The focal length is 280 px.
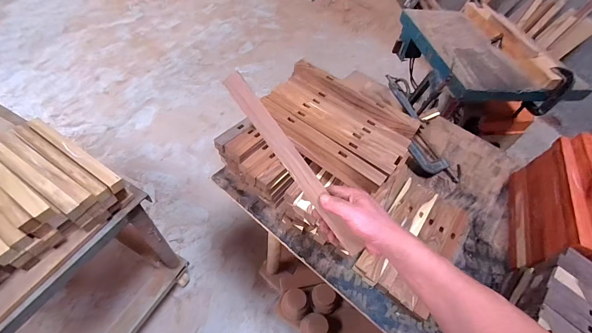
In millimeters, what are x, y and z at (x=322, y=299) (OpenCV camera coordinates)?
(95, 472, 992)

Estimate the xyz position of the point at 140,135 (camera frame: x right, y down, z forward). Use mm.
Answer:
(-989, -199, 1782)

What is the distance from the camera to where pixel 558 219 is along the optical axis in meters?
0.61

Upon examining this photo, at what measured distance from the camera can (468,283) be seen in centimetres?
32.6

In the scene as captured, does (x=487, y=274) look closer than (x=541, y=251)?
No

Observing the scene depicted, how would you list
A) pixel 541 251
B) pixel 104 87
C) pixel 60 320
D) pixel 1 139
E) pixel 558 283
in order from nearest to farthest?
pixel 558 283, pixel 541 251, pixel 1 139, pixel 60 320, pixel 104 87

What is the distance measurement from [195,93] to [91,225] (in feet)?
5.01

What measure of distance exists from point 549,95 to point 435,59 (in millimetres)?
435

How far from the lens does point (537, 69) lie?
1.05m

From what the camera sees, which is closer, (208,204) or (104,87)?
(208,204)

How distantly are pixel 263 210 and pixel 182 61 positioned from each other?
193.5 cm

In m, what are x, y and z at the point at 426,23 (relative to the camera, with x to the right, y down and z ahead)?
(0.583, -0.639, 1.253)

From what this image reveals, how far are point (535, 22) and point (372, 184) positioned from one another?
100.29 inches

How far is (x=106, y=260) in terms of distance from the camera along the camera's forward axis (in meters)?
1.29

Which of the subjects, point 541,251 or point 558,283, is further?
point 541,251

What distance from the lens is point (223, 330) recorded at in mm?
1183

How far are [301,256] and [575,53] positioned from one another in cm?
249.0

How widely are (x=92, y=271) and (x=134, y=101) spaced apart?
1.15 m

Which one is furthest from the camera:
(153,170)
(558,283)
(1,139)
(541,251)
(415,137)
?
(153,170)

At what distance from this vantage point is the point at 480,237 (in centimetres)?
75.3

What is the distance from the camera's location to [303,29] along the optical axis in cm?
254.1

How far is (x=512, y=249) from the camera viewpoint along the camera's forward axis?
72.3cm

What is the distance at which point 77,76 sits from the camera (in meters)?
2.01
